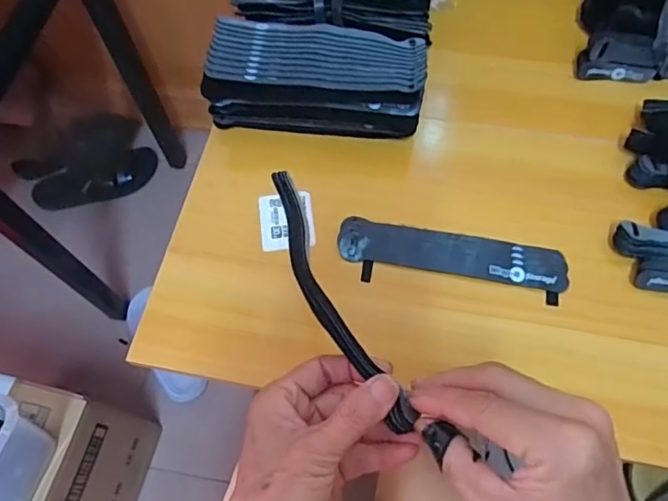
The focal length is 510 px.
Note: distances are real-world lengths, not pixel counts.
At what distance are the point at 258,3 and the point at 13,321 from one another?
0.787 meters

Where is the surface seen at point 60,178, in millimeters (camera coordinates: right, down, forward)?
(-600, -157, 1124)

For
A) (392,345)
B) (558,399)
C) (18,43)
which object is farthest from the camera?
(18,43)

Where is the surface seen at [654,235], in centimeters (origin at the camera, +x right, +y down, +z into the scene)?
(27.5, -1.3, 44.4)

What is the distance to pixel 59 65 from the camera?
1.068 m

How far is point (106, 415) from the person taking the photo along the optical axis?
714 mm

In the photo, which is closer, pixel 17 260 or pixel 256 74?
pixel 256 74

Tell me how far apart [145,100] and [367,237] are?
0.654m

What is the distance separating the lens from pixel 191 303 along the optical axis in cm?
45.1

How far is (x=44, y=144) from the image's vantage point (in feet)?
3.777

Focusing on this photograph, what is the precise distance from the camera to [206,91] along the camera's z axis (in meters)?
0.493

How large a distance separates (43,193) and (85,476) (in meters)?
0.687

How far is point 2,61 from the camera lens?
1.969 feet

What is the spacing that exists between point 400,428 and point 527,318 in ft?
0.758

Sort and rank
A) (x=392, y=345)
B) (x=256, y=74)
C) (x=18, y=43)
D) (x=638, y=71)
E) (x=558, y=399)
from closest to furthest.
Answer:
1. (x=558, y=399)
2. (x=392, y=345)
3. (x=256, y=74)
4. (x=638, y=71)
5. (x=18, y=43)

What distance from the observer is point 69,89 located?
1.086m

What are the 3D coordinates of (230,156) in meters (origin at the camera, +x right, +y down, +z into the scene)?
(-0.104, -0.095, 0.518)

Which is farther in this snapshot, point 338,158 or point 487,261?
point 338,158

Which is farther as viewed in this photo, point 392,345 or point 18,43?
point 18,43

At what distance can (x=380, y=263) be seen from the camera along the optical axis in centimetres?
46.7

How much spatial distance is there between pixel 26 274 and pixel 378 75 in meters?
0.822

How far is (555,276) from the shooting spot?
0.451 metres

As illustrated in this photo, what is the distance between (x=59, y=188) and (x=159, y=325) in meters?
0.850
